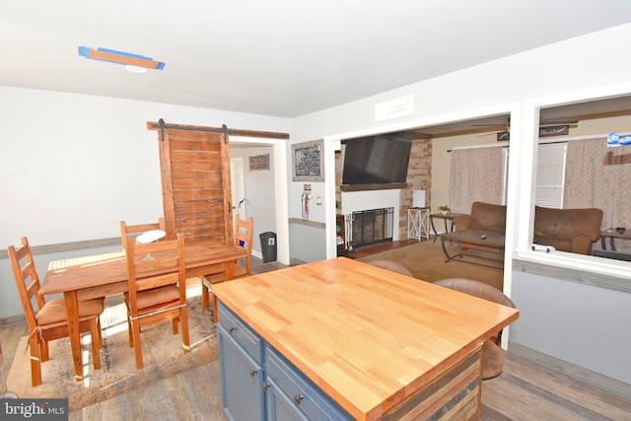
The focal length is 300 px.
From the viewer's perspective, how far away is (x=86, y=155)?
10.9 feet

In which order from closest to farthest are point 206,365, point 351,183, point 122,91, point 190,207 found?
point 206,365 < point 122,91 < point 190,207 < point 351,183

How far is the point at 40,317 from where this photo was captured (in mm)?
2129

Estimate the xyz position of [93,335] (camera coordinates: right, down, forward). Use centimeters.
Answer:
(-167, 94, 226)

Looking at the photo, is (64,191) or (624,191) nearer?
(64,191)

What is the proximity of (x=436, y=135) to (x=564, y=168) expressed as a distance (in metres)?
2.55

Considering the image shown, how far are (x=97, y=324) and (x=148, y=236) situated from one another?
801 mm

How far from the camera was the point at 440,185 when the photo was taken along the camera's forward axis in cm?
718

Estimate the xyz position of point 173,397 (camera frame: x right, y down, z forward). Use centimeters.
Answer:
(-96, 127, 204)

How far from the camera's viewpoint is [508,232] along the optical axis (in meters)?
2.50

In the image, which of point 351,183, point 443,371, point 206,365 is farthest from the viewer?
point 351,183

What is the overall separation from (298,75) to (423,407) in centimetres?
263

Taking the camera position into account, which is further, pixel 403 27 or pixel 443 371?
pixel 403 27

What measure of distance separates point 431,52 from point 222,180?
3010 millimetres

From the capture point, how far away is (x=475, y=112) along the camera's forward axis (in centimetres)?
260

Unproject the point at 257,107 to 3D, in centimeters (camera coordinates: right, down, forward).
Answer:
(-77, -137, 402)

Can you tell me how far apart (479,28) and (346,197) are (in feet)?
12.8

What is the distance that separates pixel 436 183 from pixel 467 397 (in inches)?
260

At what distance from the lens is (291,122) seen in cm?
482

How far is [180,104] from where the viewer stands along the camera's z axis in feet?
12.3

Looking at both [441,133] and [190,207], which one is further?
[441,133]

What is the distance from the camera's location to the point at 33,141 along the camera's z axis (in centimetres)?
307

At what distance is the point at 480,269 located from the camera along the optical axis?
486cm
